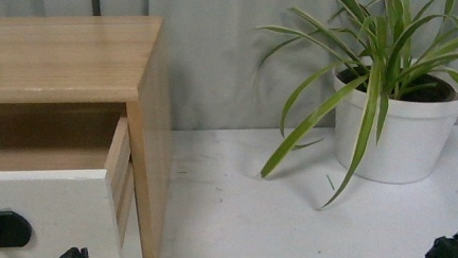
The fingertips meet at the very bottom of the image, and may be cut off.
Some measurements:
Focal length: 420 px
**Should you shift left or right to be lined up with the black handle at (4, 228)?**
left

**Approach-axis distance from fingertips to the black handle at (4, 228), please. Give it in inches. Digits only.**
5.0

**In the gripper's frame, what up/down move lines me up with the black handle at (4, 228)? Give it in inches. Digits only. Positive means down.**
3.9

